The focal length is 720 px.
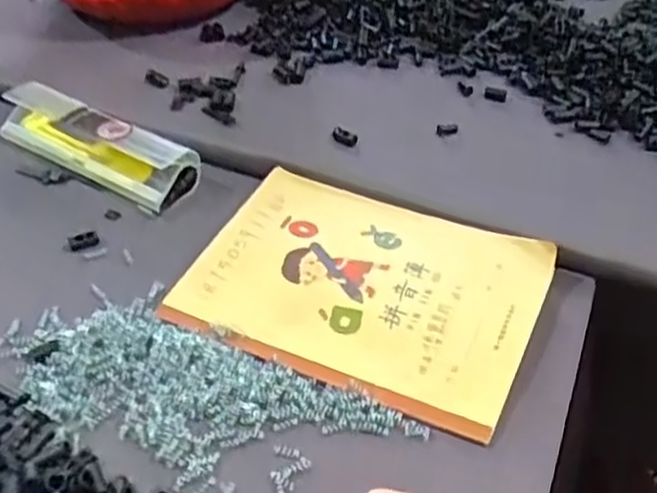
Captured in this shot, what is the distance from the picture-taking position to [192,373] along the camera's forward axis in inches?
15.99

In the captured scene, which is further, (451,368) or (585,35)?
(585,35)

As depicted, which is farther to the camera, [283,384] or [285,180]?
[285,180]

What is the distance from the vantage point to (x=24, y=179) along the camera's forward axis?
21.70 inches

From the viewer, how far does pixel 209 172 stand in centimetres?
55.1

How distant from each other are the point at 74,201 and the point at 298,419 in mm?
247

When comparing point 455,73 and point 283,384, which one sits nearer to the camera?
point 283,384

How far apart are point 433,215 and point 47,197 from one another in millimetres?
274

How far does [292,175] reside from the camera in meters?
0.520

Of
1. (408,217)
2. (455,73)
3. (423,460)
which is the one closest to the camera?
(423,460)

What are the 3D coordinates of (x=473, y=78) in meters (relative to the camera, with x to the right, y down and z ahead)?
(0.126, -0.146, 0.615)

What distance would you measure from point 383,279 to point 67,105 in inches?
11.03

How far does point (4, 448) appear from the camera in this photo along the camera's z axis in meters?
0.377

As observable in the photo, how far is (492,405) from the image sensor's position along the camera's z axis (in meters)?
0.384

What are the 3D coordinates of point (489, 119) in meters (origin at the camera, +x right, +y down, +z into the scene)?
(0.129, -0.101, 0.562)

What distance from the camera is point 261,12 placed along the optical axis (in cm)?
69.1

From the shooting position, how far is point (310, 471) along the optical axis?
36.8 centimetres

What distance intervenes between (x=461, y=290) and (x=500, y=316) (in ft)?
0.099

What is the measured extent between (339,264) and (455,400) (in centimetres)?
11.8

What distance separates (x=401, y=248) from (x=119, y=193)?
0.672 feet

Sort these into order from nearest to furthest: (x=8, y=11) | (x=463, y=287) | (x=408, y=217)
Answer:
(x=463, y=287) → (x=408, y=217) → (x=8, y=11)

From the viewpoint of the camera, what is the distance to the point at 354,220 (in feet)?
1.604

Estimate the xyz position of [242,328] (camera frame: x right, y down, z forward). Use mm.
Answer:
(-49, 48, 430)
